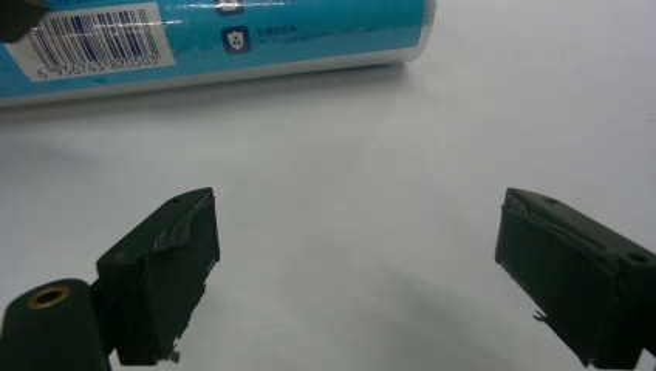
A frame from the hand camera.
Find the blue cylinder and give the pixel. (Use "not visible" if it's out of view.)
(215, 39)
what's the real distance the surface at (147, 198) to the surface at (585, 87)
roughly 24.3 cm
